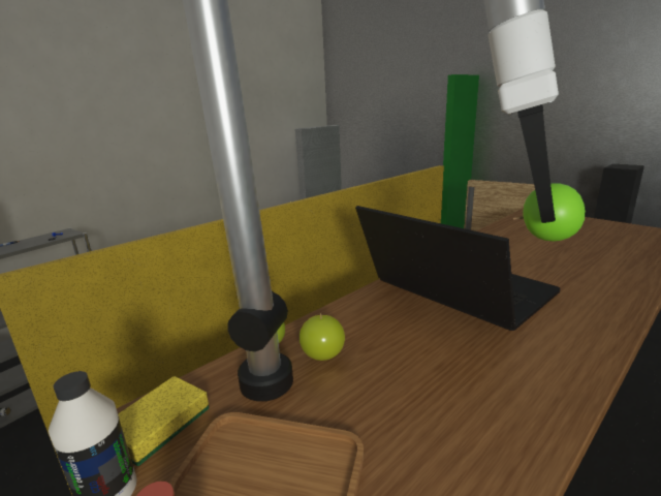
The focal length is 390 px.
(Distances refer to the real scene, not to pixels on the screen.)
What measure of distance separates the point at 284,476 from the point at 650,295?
83.3 centimetres

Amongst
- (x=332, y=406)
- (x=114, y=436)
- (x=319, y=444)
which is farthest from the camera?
(x=332, y=406)

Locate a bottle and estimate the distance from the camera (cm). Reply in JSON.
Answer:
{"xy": [90, 440], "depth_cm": 39.5}

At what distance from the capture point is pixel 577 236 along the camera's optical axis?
46.40 inches

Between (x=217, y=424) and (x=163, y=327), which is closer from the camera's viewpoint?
(x=217, y=424)

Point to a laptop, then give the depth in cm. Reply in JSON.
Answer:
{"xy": [452, 268], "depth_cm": 73.0}

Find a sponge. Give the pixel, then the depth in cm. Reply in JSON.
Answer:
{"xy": [160, 416], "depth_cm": 51.7}

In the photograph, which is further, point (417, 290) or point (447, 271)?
point (417, 290)

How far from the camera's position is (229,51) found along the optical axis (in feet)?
1.452

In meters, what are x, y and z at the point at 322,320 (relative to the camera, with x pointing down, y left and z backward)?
(0.121, 0.013, -0.648)

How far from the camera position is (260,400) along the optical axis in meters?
0.572

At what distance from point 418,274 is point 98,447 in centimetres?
61.5

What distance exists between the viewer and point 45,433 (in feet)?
5.285

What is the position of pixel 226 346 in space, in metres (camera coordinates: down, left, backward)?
(0.286, 0.301, -1.131)

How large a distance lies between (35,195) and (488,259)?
2.524 m

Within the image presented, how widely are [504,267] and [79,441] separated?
61.2 centimetres

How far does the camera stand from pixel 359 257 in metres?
1.457

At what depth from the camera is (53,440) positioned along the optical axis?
1.284 ft

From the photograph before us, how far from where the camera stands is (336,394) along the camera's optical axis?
585 mm

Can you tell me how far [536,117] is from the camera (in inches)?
13.44
